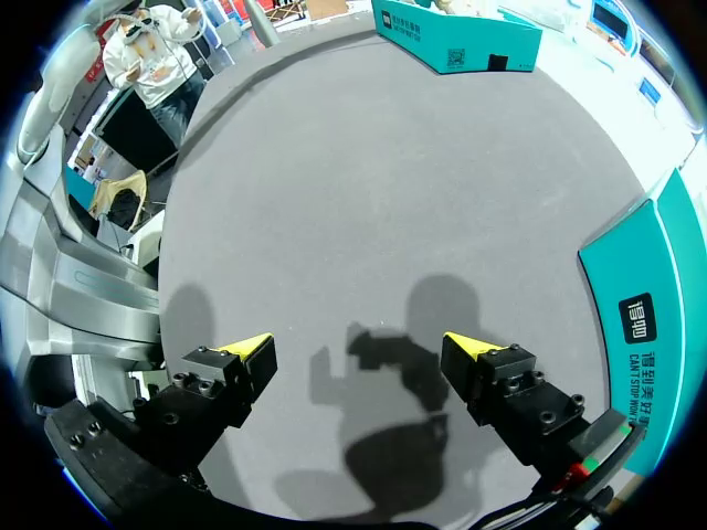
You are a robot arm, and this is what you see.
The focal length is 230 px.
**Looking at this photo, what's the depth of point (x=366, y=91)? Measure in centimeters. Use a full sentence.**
Measured from the camera, point (x=366, y=91) is 35.2 centimeters away.

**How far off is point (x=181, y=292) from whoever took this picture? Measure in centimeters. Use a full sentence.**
In this image, the depth of point (x=181, y=292) is roughly 28.3 centimeters.

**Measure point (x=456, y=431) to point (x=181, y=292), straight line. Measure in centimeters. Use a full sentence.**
Between point (x=456, y=431) and point (x=181, y=292), the distance is 40.7 centimeters.

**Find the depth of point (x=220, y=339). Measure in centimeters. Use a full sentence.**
The estimated depth of point (x=220, y=339) from the camera is 24.8 centimeters.

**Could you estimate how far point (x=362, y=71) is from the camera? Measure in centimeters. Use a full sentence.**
The distance between the lens and point (x=362, y=71) is 38.4 centimeters.

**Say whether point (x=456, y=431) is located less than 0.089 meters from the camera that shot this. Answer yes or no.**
No.

